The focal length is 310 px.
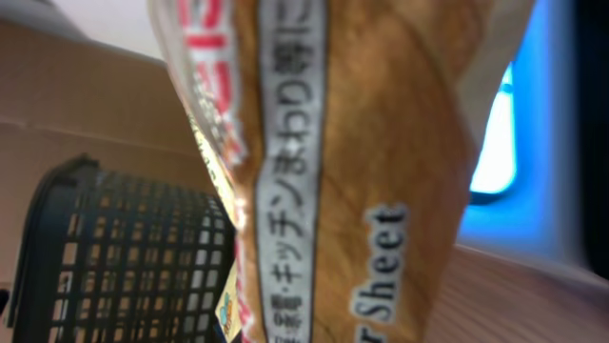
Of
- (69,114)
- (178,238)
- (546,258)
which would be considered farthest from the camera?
(69,114)

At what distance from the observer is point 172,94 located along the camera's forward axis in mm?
674

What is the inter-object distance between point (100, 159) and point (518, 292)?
69.1 centimetres

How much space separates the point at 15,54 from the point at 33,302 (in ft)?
1.508

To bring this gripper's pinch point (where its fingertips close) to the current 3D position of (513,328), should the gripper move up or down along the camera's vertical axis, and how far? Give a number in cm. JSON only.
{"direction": "down", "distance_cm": 3.8}

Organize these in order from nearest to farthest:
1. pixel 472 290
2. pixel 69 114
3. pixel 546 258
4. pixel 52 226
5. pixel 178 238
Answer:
pixel 546 258 < pixel 472 290 < pixel 52 226 < pixel 178 238 < pixel 69 114

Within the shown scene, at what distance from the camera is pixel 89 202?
38.2 centimetres

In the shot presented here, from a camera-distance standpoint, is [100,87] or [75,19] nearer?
[75,19]

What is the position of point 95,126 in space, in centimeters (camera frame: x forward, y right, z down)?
(60.8, -40.9, -8.7)

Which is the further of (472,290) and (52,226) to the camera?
(52,226)

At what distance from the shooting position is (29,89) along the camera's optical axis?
0.563 metres

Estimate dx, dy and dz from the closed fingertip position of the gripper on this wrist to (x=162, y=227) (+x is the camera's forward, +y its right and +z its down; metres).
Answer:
(0.330, -0.193, 0.044)

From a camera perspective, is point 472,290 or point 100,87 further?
point 100,87

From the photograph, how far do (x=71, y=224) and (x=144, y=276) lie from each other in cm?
11.2

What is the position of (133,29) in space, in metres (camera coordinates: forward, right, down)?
(0.548, -0.301, -0.252)

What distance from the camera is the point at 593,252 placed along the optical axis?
117 millimetres

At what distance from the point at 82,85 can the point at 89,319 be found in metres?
0.442

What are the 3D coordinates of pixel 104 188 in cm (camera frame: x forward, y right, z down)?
(40.6, -26.1, 2.4)

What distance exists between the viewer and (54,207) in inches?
14.09

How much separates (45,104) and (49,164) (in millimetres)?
112

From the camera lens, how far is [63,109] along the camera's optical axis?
0.584 meters

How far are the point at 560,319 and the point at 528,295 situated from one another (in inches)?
0.53

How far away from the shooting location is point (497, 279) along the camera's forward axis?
0.498 ft

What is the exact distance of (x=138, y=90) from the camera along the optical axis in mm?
643

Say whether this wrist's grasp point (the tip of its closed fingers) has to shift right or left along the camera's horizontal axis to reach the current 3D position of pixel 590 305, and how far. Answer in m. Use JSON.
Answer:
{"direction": "right", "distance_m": 0.113}

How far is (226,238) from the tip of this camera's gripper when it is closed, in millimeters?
400

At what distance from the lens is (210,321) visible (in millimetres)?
476
